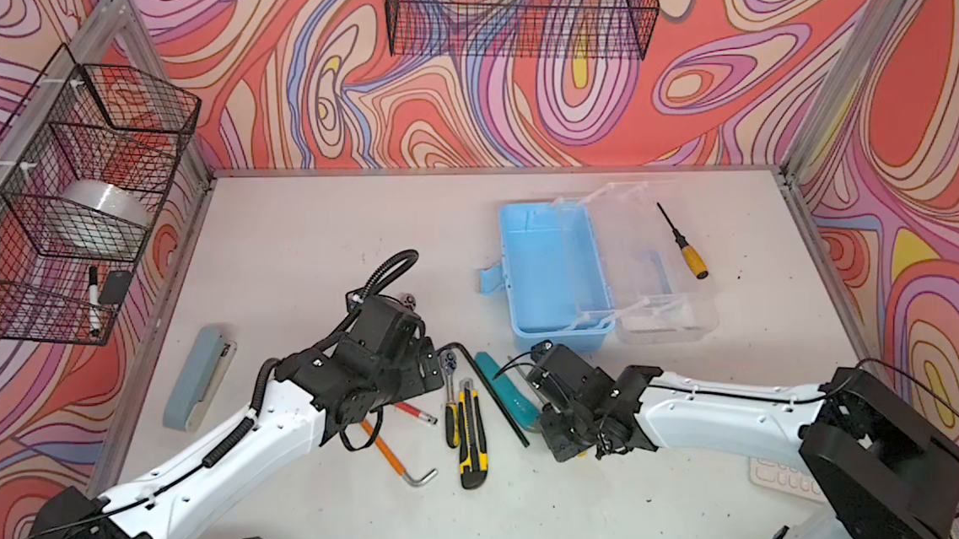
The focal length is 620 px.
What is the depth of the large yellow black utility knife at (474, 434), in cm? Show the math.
True span ≈ 15.2 cm
Opposite edges: (474, 381), (474, 488)
Apparent span = 488 - 381 = 107 px
Distance = focal length × true span / apparent span = 620 × 15.2 / 107 = 88.1 cm
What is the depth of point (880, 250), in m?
1.025
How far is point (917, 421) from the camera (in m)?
0.483
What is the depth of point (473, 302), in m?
1.054
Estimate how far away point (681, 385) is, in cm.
61.1
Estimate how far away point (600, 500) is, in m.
0.840
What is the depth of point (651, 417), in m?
0.608
